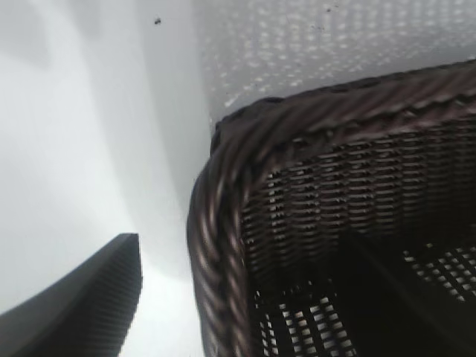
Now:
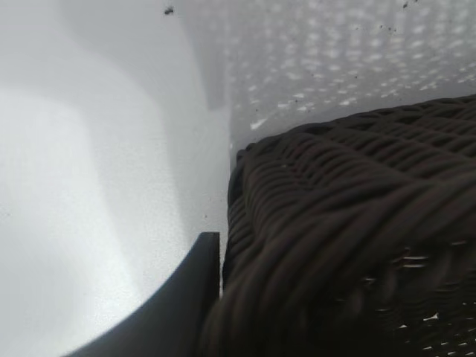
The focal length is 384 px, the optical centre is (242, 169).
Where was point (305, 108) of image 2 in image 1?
[264, 89]
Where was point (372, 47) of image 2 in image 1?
[309, 40]
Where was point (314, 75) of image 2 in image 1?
[268, 63]
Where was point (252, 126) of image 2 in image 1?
[226, 104]
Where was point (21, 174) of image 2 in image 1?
[51, 148]
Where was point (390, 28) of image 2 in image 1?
[319, 27]
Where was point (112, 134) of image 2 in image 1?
[119, 115]
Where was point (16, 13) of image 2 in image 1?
[49, 26]
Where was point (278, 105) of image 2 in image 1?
[244, 87]
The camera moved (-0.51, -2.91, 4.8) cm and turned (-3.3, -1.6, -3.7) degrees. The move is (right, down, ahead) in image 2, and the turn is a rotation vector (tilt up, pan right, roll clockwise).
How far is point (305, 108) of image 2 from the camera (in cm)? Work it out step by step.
In image 1: (264, 89)
Lens distortion: small
With the camera's turn undone = (264, 89) rotated by (3.3, 1.6, 3.7) degrees = (281, 67)
Parallax in y = 67 - 108 = -41 px
Pixels from centre = 67 - 169 = -102 px
Depth = (focal length · move down - pixels from centre · move ahead) / parallax = (384 · (-2.91) - (-102) · 4.8) / (-41) = (-1117.44 - (-489.6)) / (-41) = -627.84 / (-41) = 15.3 cm
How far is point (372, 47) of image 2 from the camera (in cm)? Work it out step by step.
In image 1: (309, 40)
Lens distortion: small
With the camera's turn undone = (309, 40) rotated by (3.3, 1.6, 3.7) degrees = (331, 19)
Parallax in x = 331 - 372 = -41 px
Pixels from centre = 331 - 242 = 89 px
Depth = (focal length · move right - pixels from centre · move ahead) / parallax = (384 · (-0.51) - 89 · 4.8) / (-41) = (-195.84 - 427.2) / (-41) = -623.04 / (-41) = 15.2 cm
